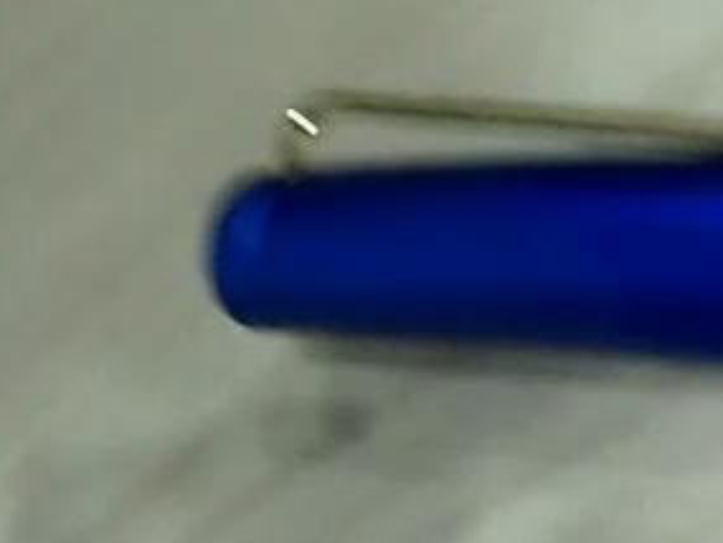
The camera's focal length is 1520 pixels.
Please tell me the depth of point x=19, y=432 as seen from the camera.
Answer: ~14.0 cm
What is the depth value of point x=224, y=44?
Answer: ~13.9 cm
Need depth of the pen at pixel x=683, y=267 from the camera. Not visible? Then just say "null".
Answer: ~8.3 cm
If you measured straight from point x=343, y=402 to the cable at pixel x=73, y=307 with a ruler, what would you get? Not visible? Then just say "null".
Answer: null
